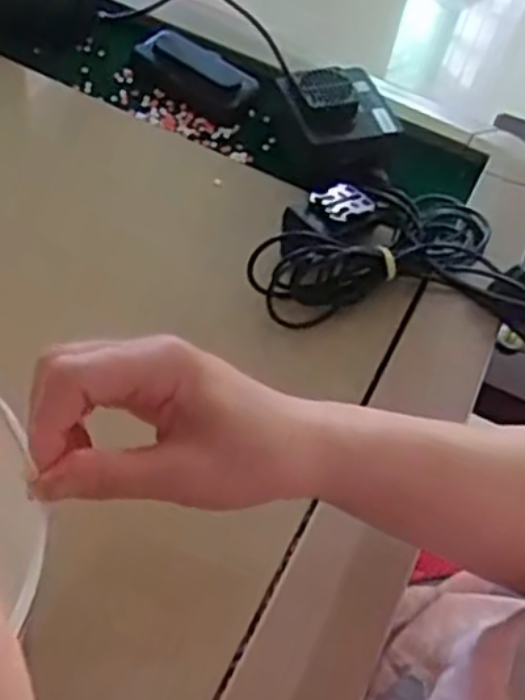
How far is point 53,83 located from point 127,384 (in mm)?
388

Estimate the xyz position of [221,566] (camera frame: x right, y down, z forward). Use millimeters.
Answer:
(-23, 114, 448)

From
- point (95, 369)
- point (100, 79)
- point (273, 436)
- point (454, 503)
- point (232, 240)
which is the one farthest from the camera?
point (100, 79)

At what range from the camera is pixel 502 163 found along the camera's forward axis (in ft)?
2.072

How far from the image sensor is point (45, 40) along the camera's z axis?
64.7cm

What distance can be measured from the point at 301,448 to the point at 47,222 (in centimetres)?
32.9

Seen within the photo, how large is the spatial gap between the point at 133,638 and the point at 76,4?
0.487 m

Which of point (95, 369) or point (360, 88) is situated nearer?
point (95, 369)

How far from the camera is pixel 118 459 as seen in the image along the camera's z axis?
12.21 inches

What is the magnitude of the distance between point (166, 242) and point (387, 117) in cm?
18.2

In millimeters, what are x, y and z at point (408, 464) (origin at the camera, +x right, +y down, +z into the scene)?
(61, 47, 362)

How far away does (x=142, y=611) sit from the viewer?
0.431 m

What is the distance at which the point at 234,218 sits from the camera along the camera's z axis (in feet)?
1.911

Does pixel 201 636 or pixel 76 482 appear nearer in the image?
pixel 76 482

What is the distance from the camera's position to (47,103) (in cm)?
58.8

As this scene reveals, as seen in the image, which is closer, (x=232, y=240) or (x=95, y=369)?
(x=95, y=369)

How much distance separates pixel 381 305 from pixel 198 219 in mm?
146

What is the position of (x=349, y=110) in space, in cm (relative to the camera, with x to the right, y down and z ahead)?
(6.1, -17.0, 58.1)

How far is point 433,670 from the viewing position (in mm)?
466

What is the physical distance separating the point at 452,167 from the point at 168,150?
21.4 centimetres

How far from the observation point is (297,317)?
529 mm

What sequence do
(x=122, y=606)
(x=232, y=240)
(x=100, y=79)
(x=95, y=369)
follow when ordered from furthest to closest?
(x=100, y=79)
(x=232, y=240)
(x=122, y=606)
(x=95, y=369)

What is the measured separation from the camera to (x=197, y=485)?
0.319 meters
